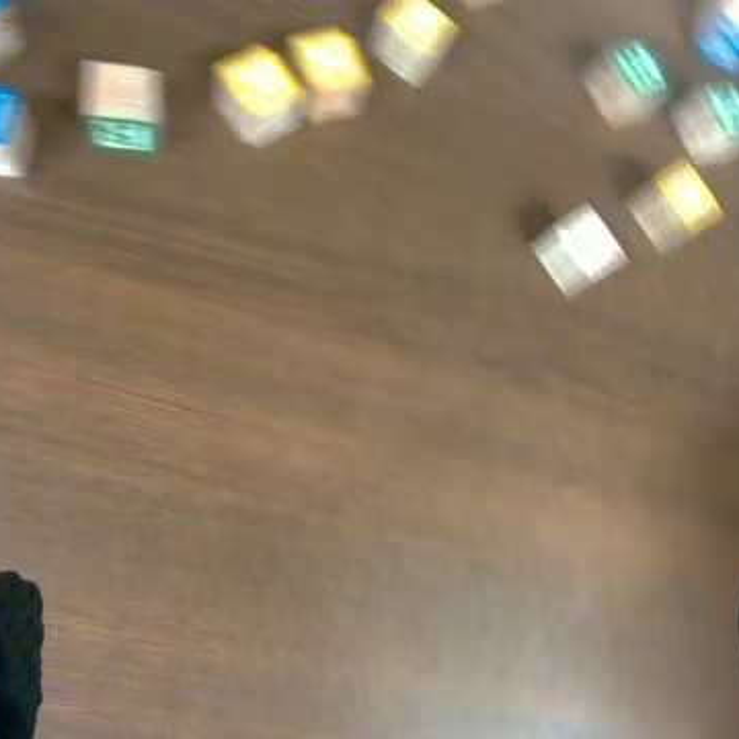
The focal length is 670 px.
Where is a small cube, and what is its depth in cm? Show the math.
Pixel: (259, 95)
Edge pixels: (238, 54), (279, 136)
Apparent span = √((279 − 238)² + (136 − 54)²) = 92 px
Physical span ≈ 4.6 cm
Distance from the camera = focal length × physical span / apparent span = 670 × 4.6 / 92 = 33.5 cm
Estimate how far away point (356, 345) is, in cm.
35.4
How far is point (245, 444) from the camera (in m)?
0.328
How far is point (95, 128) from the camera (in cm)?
32.7
